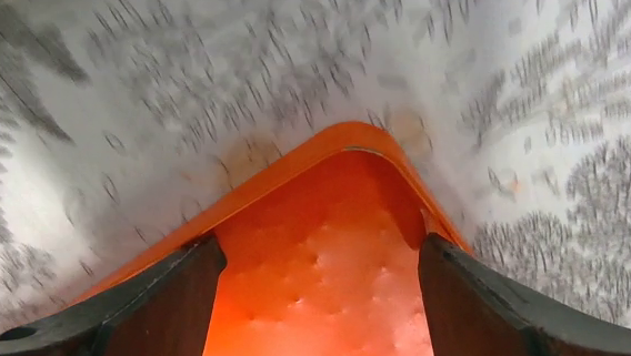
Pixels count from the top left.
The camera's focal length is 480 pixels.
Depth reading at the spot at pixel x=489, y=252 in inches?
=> ~6.2 in
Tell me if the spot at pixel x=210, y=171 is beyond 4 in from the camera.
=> yes
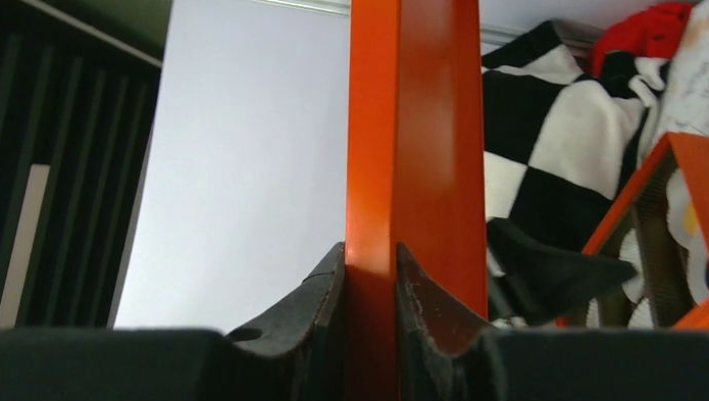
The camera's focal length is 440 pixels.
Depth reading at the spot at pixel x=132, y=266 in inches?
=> ~40.6 in
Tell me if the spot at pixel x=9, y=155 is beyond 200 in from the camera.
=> no
